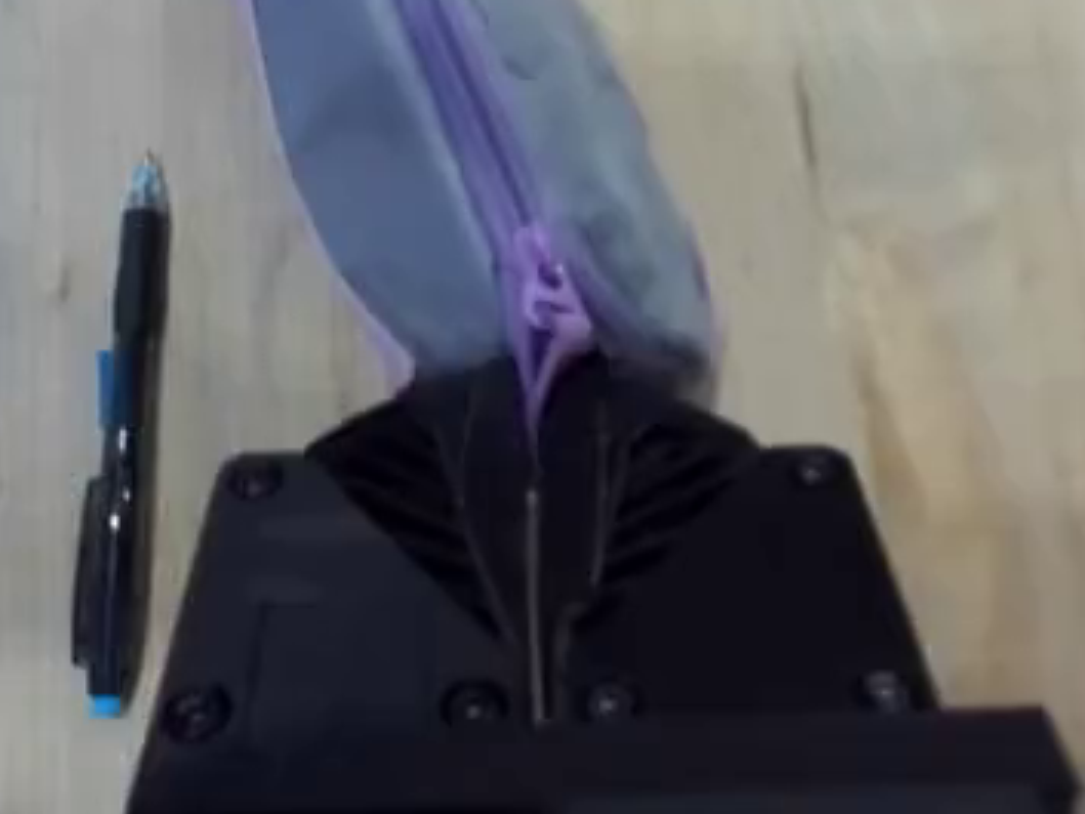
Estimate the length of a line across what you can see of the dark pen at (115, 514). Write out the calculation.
Actual size: about 14.7 cm
Opposite edges: (101, 714), (140, 165)
Apparent size = sqrt((140 - 101)^2 + (714 - 165)^2) = 550 px
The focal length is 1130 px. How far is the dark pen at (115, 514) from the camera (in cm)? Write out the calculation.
Depth = focal length * actual size / apparent size = 1130 * 14.7 / 550 = 30.2 cm
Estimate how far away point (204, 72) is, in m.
0.331
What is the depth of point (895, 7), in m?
0.320
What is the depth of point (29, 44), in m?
0.338
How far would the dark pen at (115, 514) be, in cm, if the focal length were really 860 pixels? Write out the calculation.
Depth = focal length * actual size / apparent size = 860 * 14.7 / 550 = 23.0 cm
